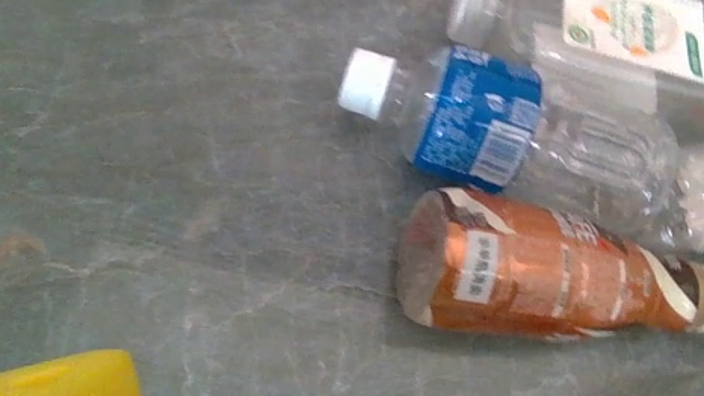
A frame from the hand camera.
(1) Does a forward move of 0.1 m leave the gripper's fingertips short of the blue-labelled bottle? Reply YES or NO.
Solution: YES
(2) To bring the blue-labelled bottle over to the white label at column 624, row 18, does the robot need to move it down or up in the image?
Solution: up
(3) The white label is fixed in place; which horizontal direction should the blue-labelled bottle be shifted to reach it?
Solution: right
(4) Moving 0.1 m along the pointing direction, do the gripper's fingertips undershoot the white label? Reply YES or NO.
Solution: YES
